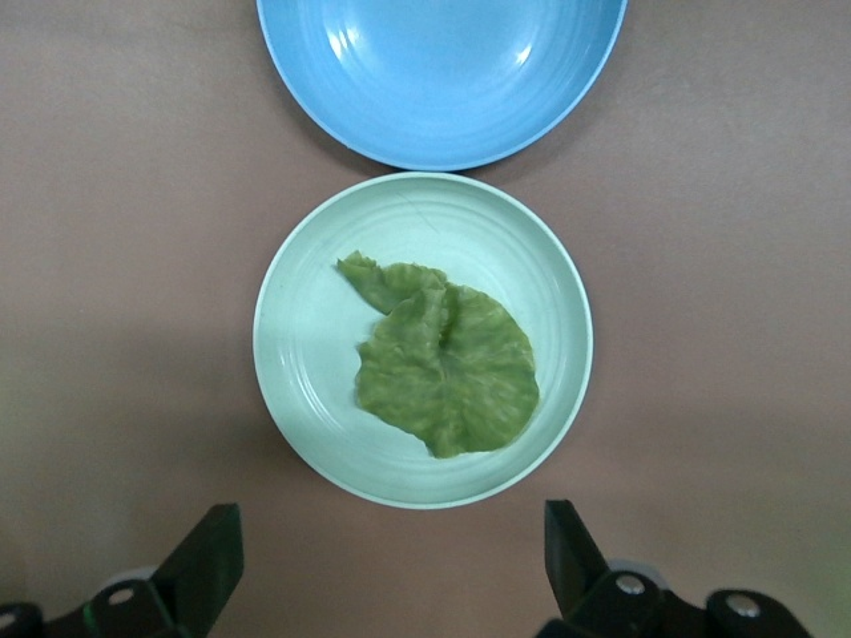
With 10 inches more along my pointing direction, would I still be short of the lettuce?
A: Yes
B: No
B
the move, not forward, that aims the claw at the lettuce?
A: left by 0.9 inches / up by 0.8 inches
B: right by 0.9 inches / up by 0.8 inches
B
